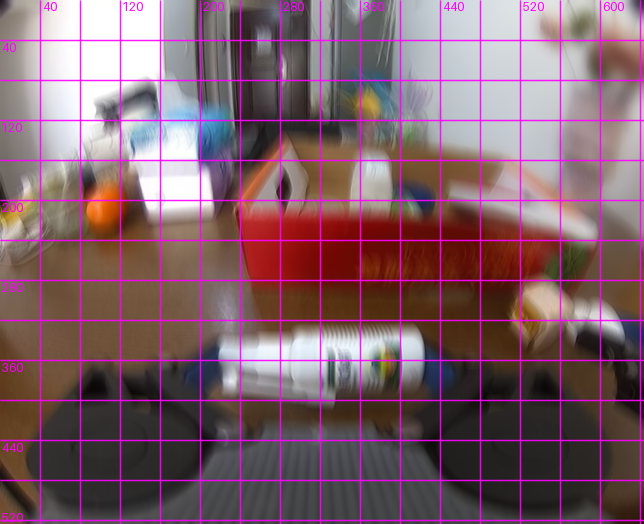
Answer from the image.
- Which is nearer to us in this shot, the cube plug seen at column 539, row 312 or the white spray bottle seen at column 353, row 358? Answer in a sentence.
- For the cube plug seen at column 539, row 312 versus the white spray bottle seen at column 353, row 358, closer to the camera is the white spray bottle.
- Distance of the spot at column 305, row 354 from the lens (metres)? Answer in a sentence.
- The distance from the camera to the spot at column 305, row 354 comes out to 0.12 m.
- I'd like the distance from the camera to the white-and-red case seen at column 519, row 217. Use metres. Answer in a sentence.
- The camera is separated from the white-and-red case seen at column 519, row 217 by 0.23 m.
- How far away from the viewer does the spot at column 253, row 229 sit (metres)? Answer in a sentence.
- The depth of the spot at column 253, row 229 is 0.21 m.
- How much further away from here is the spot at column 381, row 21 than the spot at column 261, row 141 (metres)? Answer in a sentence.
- From the camera, the spot at column 381, row 21 is more distant than the spot at column 261, row 141 by 0.51 m.
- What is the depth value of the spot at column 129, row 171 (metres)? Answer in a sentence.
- From the viewpoint of this photo, the spot at column 129, row 171 is 0.34 m away.
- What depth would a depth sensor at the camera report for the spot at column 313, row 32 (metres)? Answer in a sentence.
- Along the camera's viewing axis, the spot at column 313, row 32 is 3.27 m out.
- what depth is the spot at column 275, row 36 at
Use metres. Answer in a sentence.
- Along the camera's viewing axis, the spot at column 275, row 36 is 3.30 m out.
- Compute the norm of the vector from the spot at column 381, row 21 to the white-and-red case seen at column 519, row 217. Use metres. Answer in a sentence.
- The Euclidean distance from the spot at column 381, row 21 to the white-and-red case seen at column 519, row 217 measures 2.89 m.
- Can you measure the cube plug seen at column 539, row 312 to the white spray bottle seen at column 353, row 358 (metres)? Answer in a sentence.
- In the real scene, the cube plug seen at column 539, row 312 and the white spray bottle seen at column 353, row 358 are separated by 0.15 m, point to point.
